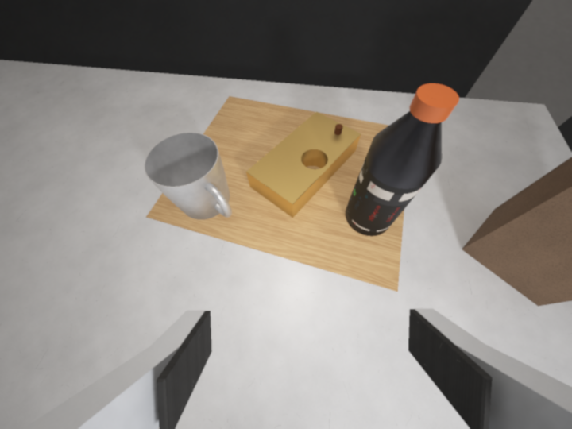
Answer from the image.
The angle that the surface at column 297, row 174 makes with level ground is 0°.
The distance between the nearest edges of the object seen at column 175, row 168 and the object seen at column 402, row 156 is 6 inches.
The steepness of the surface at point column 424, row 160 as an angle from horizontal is 62°.
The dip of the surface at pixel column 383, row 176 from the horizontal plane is 90°.
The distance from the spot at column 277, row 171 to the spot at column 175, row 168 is 6 inches.
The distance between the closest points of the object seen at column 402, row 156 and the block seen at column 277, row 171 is 2 inches.
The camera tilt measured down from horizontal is 61°.
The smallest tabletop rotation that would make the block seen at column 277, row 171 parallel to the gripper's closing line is 49°.
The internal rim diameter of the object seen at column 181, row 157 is 3 inches.
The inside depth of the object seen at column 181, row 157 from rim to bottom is 3 inches.
